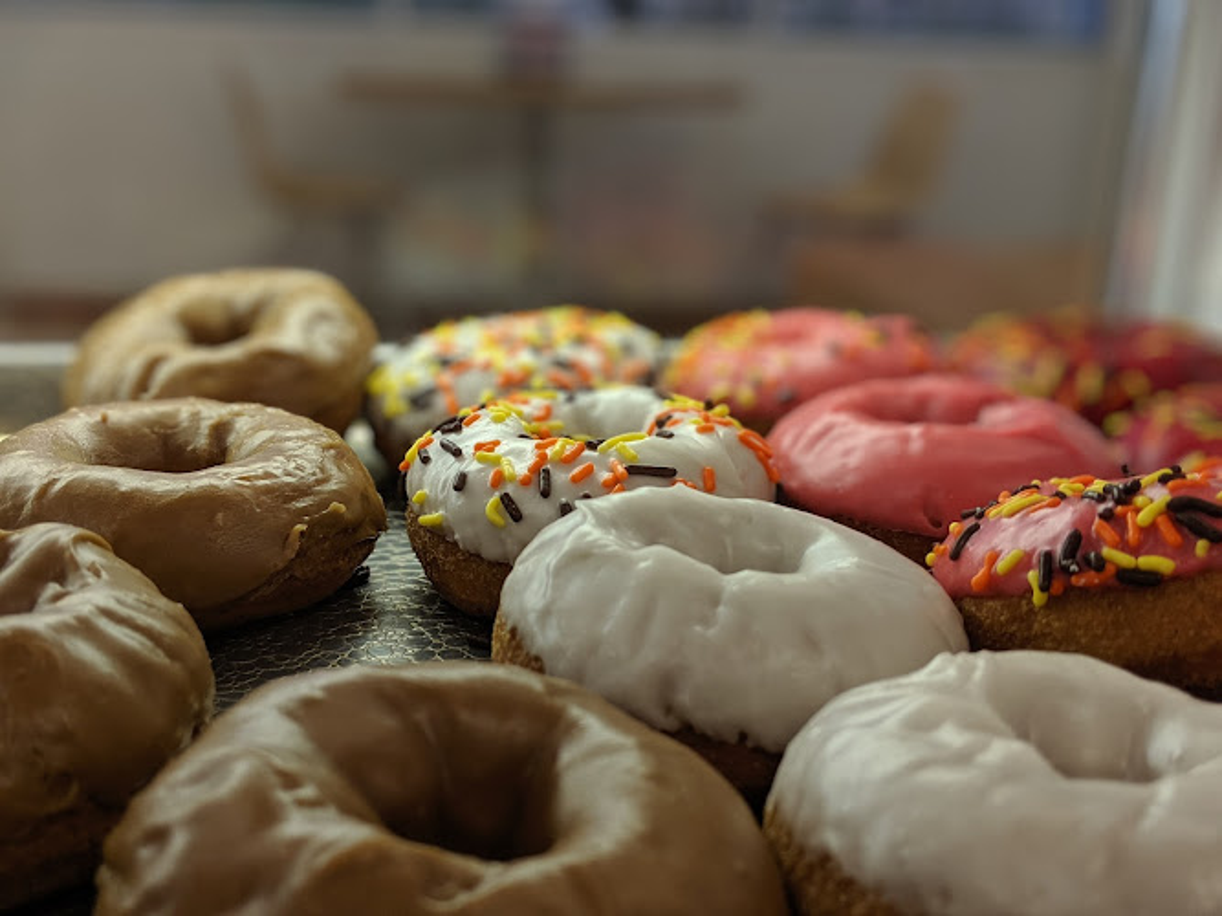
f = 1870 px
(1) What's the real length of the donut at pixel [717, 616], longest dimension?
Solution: 0.096 m.
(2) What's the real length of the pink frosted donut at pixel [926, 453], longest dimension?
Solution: 0.084 m.
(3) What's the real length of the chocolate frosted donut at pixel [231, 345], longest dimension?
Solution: 0.086 m.
